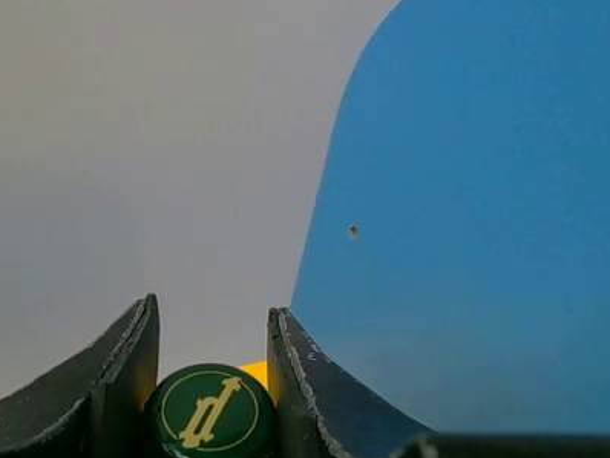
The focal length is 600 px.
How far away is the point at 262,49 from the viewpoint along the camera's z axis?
43.5 centimetres

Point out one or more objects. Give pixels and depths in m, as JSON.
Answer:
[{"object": "green cap", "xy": [209, 431], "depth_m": 0.105}]

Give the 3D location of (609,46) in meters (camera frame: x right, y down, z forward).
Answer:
(0.079, -0.048, 0.167)

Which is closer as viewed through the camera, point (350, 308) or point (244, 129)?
point (350, 308)

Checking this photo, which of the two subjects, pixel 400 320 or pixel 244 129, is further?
pixel 244 129

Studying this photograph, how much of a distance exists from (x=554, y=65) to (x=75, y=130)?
0.320m

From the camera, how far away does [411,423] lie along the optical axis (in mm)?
80

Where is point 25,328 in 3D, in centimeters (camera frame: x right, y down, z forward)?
(-23.5, 8.4, 48.0)

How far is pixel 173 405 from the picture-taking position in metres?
0.108

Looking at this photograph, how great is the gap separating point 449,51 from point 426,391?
134 mm

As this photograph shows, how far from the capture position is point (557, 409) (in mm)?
198

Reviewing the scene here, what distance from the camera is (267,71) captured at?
44.7cm

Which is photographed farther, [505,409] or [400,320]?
[400,320]

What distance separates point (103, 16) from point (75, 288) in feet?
0.735

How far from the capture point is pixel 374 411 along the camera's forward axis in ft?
0.273

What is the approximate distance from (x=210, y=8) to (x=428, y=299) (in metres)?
0.262

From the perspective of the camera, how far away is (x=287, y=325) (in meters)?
0.127

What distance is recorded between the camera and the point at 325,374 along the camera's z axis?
98 mm
